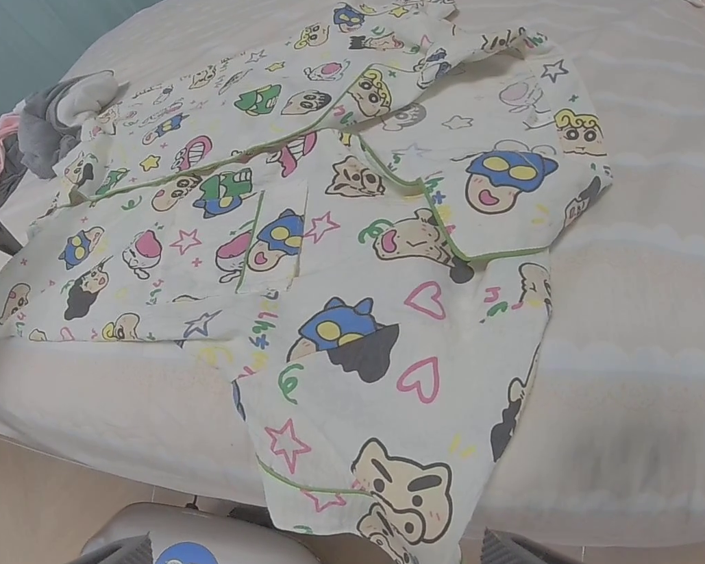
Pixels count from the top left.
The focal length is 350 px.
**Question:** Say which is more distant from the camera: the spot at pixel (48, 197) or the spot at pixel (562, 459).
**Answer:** The spot at pixel (48, 197).

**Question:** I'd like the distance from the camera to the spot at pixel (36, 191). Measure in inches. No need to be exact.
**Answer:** 18in.

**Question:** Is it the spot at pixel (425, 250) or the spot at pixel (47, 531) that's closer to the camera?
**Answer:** The spot at pixel (425, 250).

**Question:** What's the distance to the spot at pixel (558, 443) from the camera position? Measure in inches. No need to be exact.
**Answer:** 6in.

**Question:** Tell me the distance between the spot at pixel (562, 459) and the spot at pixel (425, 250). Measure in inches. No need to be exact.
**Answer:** 5in.

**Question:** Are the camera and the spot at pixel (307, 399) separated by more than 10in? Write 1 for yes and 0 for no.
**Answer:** 0

